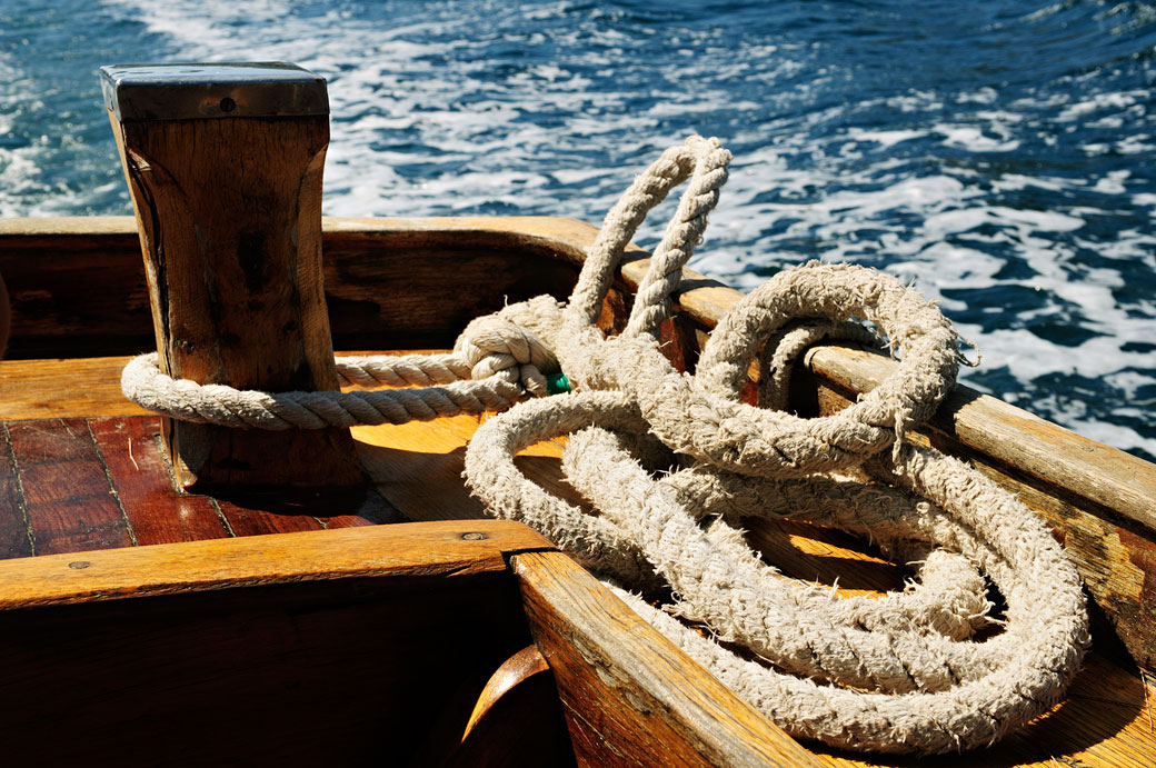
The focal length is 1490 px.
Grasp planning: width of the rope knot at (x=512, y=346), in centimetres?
9.6 centimetres.
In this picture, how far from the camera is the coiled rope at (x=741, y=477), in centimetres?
125.5 centimetres.
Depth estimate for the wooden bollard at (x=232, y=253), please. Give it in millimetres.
1179 millimetres.
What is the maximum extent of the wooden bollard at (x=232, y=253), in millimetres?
339 millimetres.
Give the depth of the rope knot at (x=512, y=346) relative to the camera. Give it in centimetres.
143.4 centimetres.
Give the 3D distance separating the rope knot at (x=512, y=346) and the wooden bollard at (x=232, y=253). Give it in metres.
0.337 metres.
